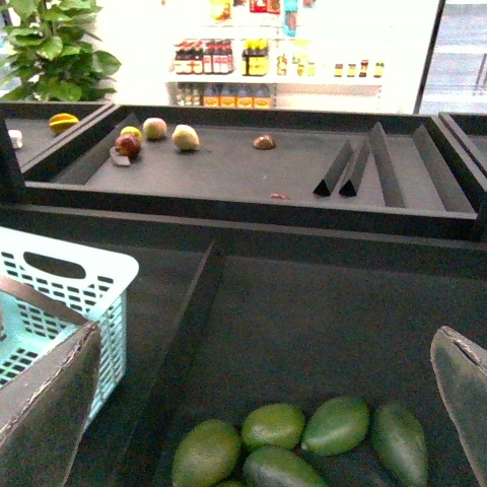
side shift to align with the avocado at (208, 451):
Left by 3.6 cm
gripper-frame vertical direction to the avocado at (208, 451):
Down
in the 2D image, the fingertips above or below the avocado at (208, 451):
Above
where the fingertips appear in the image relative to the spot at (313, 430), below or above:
Above
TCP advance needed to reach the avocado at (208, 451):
20.4 cm
